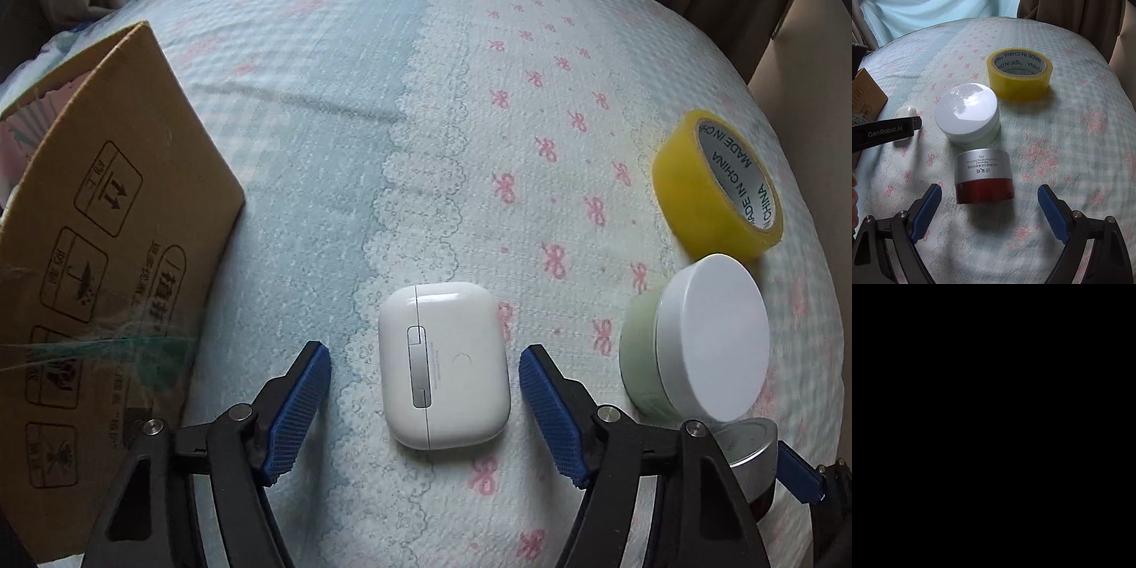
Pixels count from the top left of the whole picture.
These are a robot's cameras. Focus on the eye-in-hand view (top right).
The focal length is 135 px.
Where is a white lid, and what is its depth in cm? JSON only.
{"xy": [966, 109], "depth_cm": 12.6}
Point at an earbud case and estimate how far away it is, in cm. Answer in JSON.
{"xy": [906, 112], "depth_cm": 16.9}
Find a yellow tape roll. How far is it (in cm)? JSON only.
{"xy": [1019, 77], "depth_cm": 13.9}
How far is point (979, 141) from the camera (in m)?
0.134
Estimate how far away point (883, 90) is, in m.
0.228
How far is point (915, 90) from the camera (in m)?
0.206
